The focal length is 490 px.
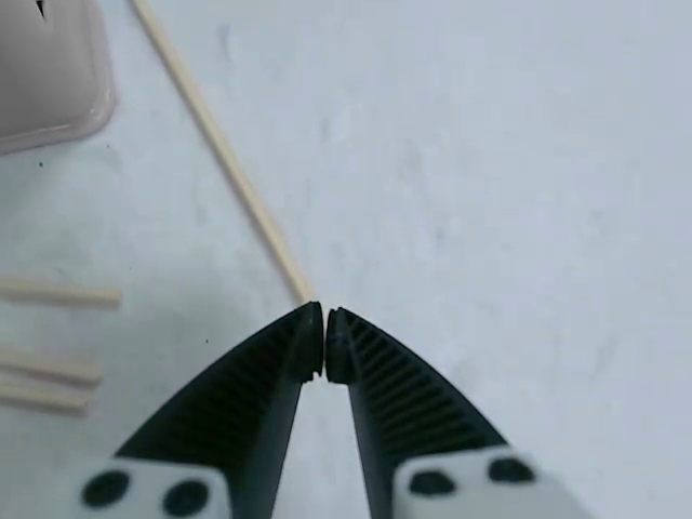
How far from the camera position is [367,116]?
21.2cm

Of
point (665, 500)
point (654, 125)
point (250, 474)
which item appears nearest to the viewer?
point (250, 474)

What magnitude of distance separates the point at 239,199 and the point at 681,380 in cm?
18.9

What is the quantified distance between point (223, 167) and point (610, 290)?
0.17m

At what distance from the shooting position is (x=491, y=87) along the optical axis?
0.21m

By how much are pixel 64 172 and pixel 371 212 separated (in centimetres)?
12.9

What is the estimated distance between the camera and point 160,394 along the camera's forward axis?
0.19 meters

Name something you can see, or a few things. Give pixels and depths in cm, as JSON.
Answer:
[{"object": "single long wooden chopstick", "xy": [222, 149], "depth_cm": 20.8}]

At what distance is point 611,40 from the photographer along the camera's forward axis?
0.720ft

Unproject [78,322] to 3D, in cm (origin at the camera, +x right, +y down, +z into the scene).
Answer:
(-10.3, 2.8, 19.5)

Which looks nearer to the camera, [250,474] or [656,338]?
[250,474]

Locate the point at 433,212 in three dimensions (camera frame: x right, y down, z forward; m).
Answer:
(0.039, -0.017, 0.204)

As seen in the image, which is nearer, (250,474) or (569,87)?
(250,474)

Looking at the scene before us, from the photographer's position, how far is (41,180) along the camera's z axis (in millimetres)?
206

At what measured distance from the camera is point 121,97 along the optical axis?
213 mm

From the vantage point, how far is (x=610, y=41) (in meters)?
0.22

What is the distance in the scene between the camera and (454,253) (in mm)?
200

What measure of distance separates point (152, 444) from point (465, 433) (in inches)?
2.10
